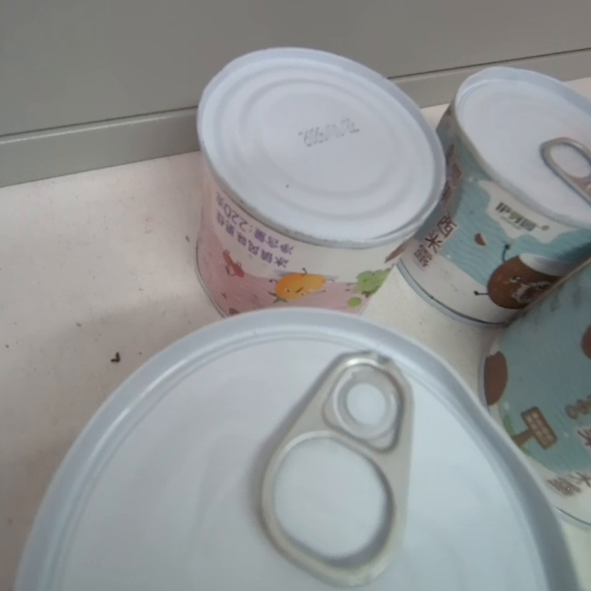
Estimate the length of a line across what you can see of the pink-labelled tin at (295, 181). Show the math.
Actual size ~ 7.0 cm
Opposite edges: (203, 181), (442, 182)
Size in pixels = sqrt((442 - 203)**2 + (182 - 181)**2) = 239 px
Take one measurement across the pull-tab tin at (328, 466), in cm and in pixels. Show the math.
Actual size ~ 2.7 cm
Opposite edges: (268, 461), (408, 474)
Size in pixels = sqrt((408 - 268)**2 + (474 - 461)**2) = 141 px
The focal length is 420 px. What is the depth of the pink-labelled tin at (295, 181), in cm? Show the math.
Depth = focal length * actual size / size in pixels = 420 * 7.0 / 239 = 12.3 cm
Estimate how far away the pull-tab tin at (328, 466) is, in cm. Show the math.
Depth = focal length * actual size / size in pixels = 420 * 2.7 / 141 = 8.0 cm
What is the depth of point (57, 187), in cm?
17.2
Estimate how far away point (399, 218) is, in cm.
11.7
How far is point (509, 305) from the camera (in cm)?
16.4
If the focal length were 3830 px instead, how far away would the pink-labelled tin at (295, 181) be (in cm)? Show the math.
Depth = focal length * actual size / size in pixels = 3830 * 7.0 / 239 = 112.2 cm
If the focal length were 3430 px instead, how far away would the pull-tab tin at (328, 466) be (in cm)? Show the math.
Depth = focal length * actual size / size in pixels = 3430 * 2.7 / 141 = 65.7 cm
